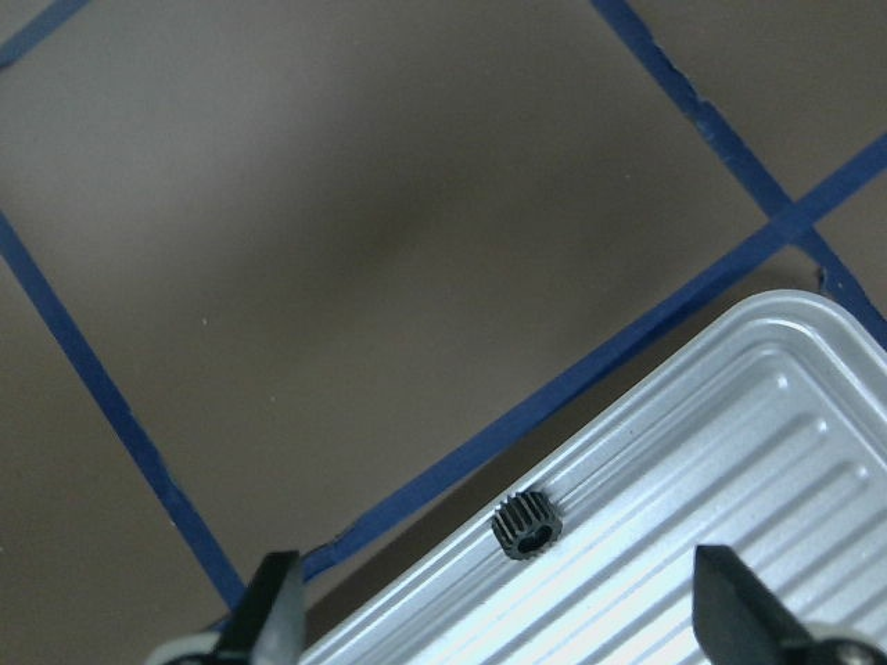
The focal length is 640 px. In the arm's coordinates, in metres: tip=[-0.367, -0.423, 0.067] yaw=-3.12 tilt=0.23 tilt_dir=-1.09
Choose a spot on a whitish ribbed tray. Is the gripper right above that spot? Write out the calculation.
Whitish ribbed tray: pixel (721, 457)
Where the gripper would land: (500, 521)
Gap right in the picture: about 0.075 m
Gap up in the picture: about 0.018 m
Picture right, in the arm's axes = (cos(yaw), sin(yaw)) = (cos(-3.12), sin(-3.12)) = (-1.000, -0.022)
Picture up, in the arm's axes = (-sin(yaw), cos(yaw)) = (0.022, -1.000)
Move = gap right * picture right + gap up * picture up = 0.075 * (-1.000, -0.022) + 0.018 * (0.022, -1.000) = (-0.075, -0.020) m
Goal = tip + move = (-0.367, -0.423) + (-0.075, -0.020) = (-0.442, -0.443) m
Distance to move = sqrt((-0.075)^2 + (-0.020)^2) = 0.078 m
Lined up (within 0.02 m)? 0.078 >= 0.02, so no
